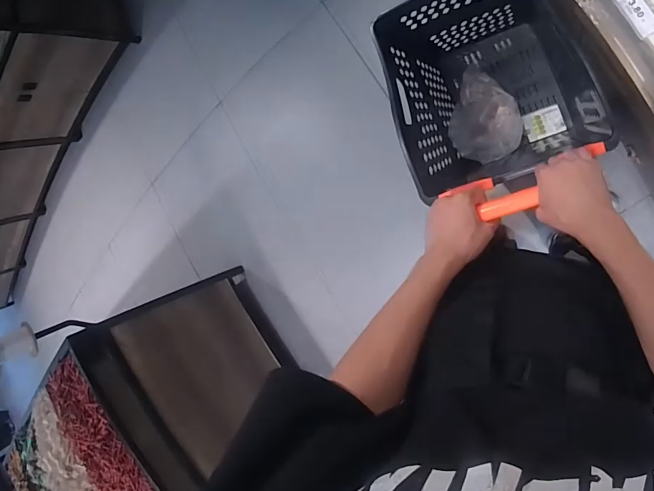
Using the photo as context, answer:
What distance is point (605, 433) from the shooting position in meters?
0.258

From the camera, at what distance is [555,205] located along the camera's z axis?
1.527 ft

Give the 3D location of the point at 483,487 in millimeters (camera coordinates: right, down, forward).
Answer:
(83, 137, 211)

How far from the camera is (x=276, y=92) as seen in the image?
165.8cm

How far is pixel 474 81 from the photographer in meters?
1.152

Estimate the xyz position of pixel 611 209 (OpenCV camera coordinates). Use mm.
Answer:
(309, -43, 413)

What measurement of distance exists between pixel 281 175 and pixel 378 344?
4.321 ft

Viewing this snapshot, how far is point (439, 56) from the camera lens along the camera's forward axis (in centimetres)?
119.2

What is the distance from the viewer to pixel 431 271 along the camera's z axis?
1.606 feet

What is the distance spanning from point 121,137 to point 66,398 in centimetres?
149.3

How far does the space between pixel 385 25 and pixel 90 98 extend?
2111 millimetres

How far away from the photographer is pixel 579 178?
1.459ft

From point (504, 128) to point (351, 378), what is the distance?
924 millimetres

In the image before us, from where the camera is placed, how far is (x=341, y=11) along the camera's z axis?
146.6 cm

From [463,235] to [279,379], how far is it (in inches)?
11.12

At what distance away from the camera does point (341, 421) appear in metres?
0.359

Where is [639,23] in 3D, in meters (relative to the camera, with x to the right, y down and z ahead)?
(0.361, -0.279, 0.387)
